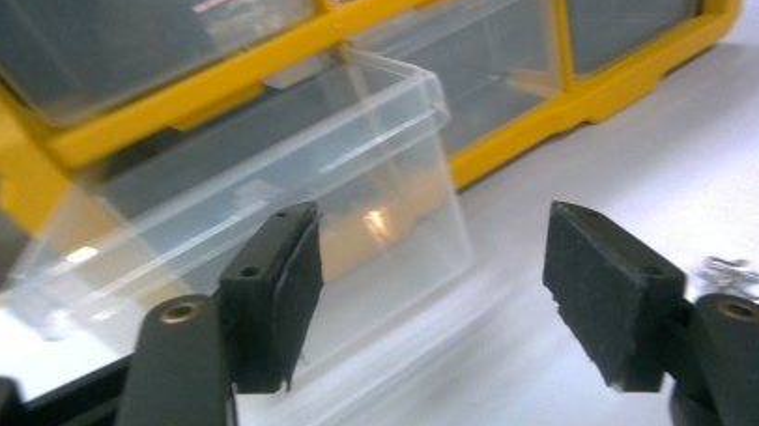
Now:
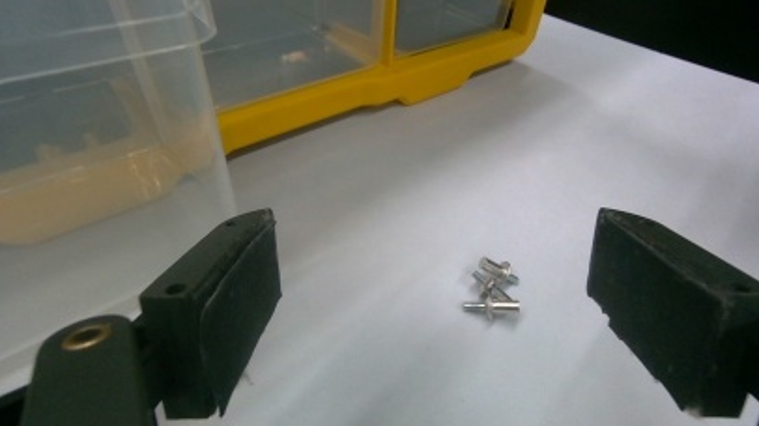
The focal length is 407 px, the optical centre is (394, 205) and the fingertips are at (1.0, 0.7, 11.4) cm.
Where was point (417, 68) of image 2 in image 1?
[601, 85]
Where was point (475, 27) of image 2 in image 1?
[659, 25]
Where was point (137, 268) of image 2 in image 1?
[399, 292]
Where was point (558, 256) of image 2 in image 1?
out of view
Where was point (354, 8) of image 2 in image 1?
[528, 49]
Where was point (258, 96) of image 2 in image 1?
[459, 146]
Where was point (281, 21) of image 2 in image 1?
[467, 82]
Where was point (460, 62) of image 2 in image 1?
[649, 66]
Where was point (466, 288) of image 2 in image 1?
[695, 289]
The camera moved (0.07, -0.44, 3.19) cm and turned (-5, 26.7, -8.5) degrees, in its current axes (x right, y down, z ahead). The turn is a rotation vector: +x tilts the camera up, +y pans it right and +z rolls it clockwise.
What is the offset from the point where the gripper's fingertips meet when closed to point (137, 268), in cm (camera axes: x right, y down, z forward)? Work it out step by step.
Same point in image 1: (399, 292)
Lens distortion: small
With the camera's turn undone = (399, 292) rotated by (5, -26.7, 8.5) degrees = (185, 247)
Parallax in x = 185 - 137 = 48 px
Pixels from centre = 185 - 394 = -209 px
Depth = (focal length * move right - pixels from centre * move ahead) / parallax = (407 * 0.07 - (-209) * 3.19) / 48 = (28.49 - (-666.71)) / 48 = 695.2 / 48 = 14.5 cm
Right of the camera: about -9.3 cm
Down from the camera: about 2.2 cm
From the fingertips = (right, down, depth) - fingertips = (-9.3, 2.2, 14.5) - (1.0, 0.7, 11.4) = (-10.3, 1.5, 3.1) cm
Is that point where the fingertips would close? no
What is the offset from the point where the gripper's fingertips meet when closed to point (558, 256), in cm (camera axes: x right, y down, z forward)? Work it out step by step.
Same point in image 1: out of view, so can't triangulate
Depth by eye: about 16.8 cm
Right of the camera = (x - centre x) * depth / focal length = (558 - 394) * 16.8 / 407 = 6.8 cm
Down from the camera = (y - centre y) * depth / focal length = (256 - 205) * 16.8 / 407 = 2.1 cm
From the fingertips = (right, down, depth) - fingertips = (6.8, 2.1, 16.8) - (1.0, 0.7, 11.4) = (5.8, 1.4, 5.4) cm
Is that point where the fingertips would close? no
